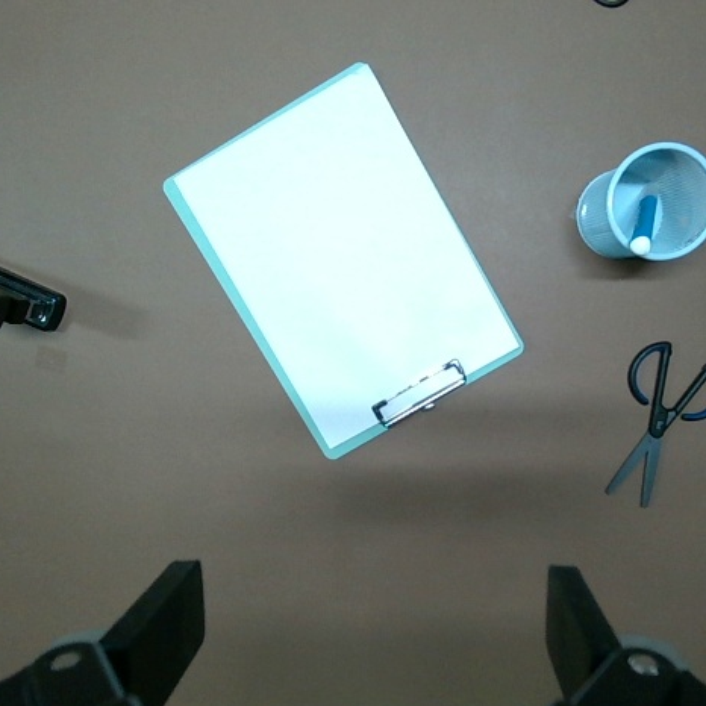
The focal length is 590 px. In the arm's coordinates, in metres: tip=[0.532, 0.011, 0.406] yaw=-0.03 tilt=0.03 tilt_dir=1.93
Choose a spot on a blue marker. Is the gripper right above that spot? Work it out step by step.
Blue marker: pixel (643, 235)
Where the gripper would land: (408, 390)
Offset right in the image ≈ 0.185 m
Offset up in the image ≈ 0.132 m
Image right, in the arm's axes = (cos(yaw), sin(yaw)) = (cos(-0.03), sin(-0.03)) = (1.000, -0.030)
Image up, in the arm's axes = (-sin(yaw), cos(yaw)) = (0.030, 1.000)
Move = offset right × image right + offset up × image up = 0.185 × (1.000, -0.030) + 0.132 × (0.030, 1.000) = (0.189, 0.126) m
Goal = tip + move = (0.532, 0.011) + (0.189, 0.126) = (0.721, 0.137) m
Length of the move = √(0.189² + 0.126²) = 0.227 m
Lined up (within 0.02 m)? 0.227 ≥ 0.02, so no
